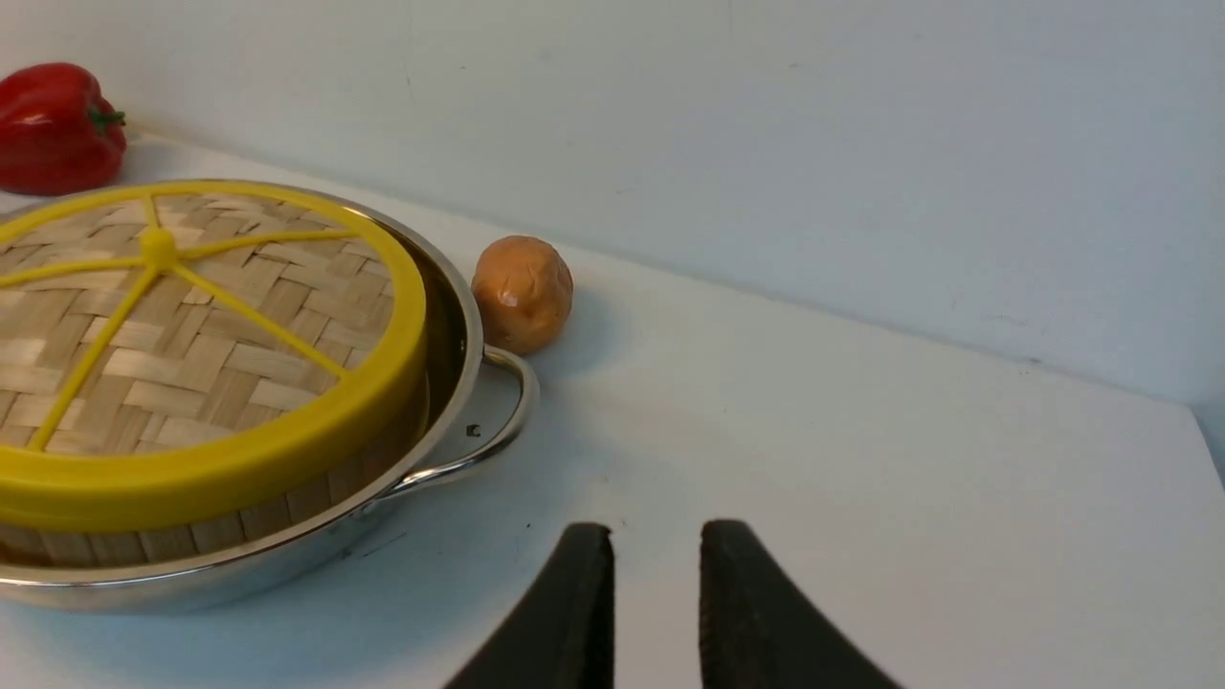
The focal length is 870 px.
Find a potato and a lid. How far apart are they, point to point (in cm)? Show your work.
Potato: pixel (521, 280), depth ≈ 49.9 cm
Lid: pixel (206, 298), depth ≈ 37.5 cm
Difference across the image ≈ 12.1 cm
Depth difference = 49.9 − 37.5 = 12.4 cm
Total distance = √(difference across the image² + depth difference²) = √(12.1² + 12.4²) = 17.3 cm
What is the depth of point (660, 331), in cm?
57.4
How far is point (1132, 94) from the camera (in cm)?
48.5
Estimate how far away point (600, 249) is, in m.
0.636
